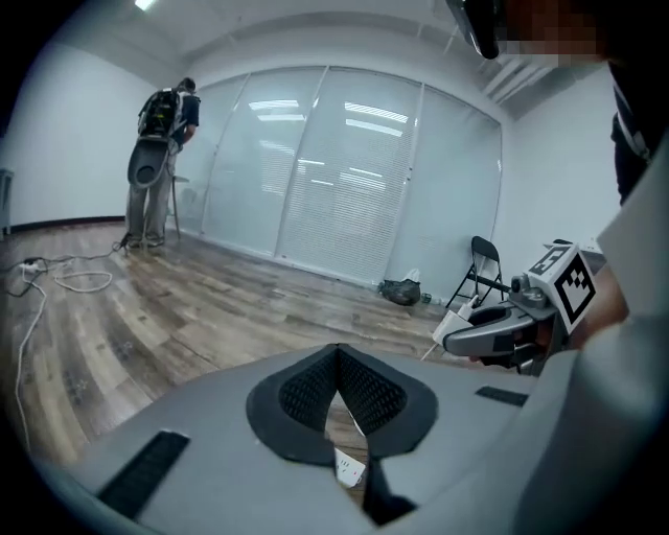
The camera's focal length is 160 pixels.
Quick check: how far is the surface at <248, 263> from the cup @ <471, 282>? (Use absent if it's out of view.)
absent
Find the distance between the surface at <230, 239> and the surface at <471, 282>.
distance from the surface at <230, 239> to the surface at <471, 282> is roughly 2.8 m
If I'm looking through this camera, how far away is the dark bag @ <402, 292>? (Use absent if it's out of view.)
The distance between the lens and the dark bag @ <402, 292> is 1.2 m.
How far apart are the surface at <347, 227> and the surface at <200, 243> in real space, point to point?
The segment joining the surface at <347, 227> and the surface at <200, 243> has a length of 1.7 m.
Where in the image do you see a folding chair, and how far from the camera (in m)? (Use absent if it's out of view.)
<483, 271>, 1.4 m
